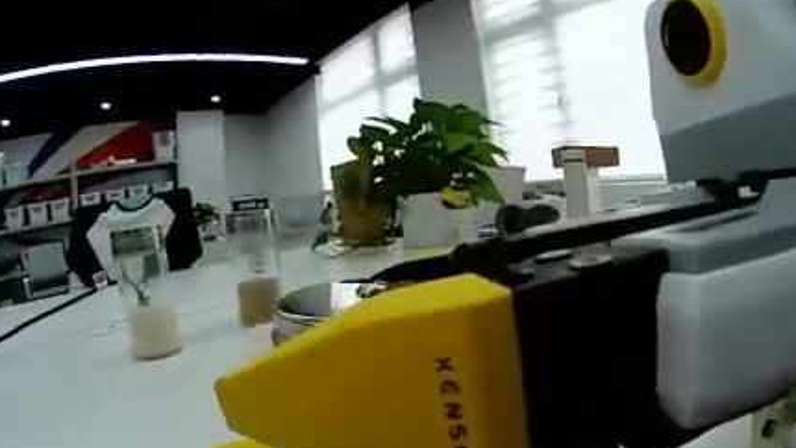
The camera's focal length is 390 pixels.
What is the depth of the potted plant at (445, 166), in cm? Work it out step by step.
Actual size ≈ 33.2 cm
Edge pixels: (370, 197), (497, 146)
Apparent size = sqrt((497 - 370)^2 + (197 - 146)^2) = 137 px
Distance = focal length * actual size / apparent size = 390 * 33.2 / 137 = 94.5 cm
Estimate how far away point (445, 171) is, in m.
0.882
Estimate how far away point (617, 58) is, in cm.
174.0
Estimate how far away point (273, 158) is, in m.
5.454
